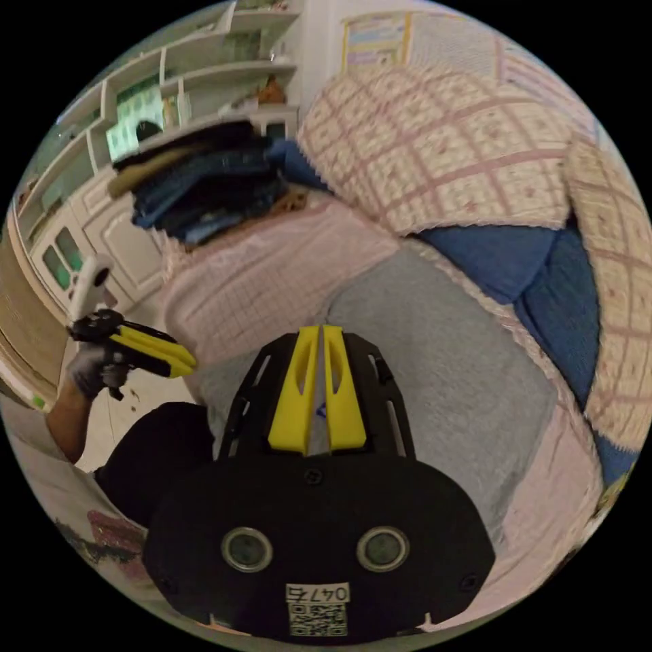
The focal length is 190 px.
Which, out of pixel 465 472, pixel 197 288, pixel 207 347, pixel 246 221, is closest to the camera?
pixel 465 472

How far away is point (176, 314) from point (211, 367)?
197 millimetres

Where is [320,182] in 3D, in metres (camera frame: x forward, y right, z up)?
(0.609, -0.028, 0.567)

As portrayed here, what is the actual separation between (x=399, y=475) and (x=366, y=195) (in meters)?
0.672

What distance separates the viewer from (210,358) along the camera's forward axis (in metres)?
0.304

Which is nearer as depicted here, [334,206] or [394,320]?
[394,320]

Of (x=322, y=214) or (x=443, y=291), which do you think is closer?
(x=443, y=291)

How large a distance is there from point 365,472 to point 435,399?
29.1 cm

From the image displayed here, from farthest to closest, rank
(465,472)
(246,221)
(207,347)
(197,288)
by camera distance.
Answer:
1. (246,221)
2. (197,288)
3. (207,347)
4. (465,472)

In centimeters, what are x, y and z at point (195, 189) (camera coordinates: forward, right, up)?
(36.1, -36.7, 38.2)

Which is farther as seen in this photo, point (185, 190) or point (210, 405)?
point (185, 190)

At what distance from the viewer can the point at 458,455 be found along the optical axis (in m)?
0.220

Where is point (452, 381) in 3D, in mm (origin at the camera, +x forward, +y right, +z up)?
(286, 221, -93)

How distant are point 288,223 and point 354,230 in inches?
7.97

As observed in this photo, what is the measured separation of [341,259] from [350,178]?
13.88 inches

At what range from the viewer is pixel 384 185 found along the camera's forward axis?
456 millimetres

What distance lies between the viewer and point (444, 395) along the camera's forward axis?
0.900 feet

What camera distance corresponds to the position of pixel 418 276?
1.364ft

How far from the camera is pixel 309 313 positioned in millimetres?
351

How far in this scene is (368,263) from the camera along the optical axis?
0.431 meters

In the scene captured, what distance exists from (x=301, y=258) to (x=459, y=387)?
1.416 feet

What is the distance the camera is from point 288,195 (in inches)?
22.88

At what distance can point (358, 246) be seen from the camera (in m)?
0.466
